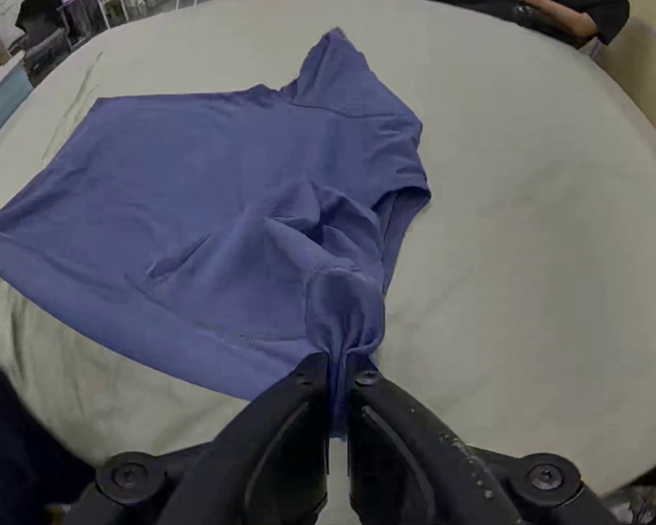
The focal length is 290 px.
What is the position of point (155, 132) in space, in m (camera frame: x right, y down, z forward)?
(-0.223, -0.157, 0.297)

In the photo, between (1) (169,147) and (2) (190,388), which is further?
(1) (169,147)

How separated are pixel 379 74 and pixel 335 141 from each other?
0.201 m

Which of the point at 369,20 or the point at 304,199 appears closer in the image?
the point at 304,199

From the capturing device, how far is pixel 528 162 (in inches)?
11.24

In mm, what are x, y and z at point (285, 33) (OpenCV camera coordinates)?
(-96, -457, 450)

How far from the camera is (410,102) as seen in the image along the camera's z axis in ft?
1.093

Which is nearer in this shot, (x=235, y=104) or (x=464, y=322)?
(x=464, y=322)

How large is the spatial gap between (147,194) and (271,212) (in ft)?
0.471

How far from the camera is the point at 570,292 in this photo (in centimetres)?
21.5

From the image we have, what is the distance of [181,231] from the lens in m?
0.232

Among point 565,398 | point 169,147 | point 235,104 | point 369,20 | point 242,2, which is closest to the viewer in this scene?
point 565,398

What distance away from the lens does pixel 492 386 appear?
190 mm

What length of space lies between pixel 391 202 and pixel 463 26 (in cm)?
65.3

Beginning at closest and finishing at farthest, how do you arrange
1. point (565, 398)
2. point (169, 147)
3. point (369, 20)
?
point (565, 398), point (169, 147), point (369, 20)

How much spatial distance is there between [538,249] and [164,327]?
0.344m

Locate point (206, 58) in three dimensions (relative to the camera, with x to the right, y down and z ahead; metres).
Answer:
(-0.237, -0.372, 0.416)

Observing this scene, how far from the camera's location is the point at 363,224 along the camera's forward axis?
0.235 m

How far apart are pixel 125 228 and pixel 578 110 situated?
0.731 m

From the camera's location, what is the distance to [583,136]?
31.4 centimetres

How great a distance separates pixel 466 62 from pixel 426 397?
54.0 centimetres

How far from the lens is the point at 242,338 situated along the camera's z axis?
0.195 m

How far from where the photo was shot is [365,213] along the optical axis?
0.767 feet
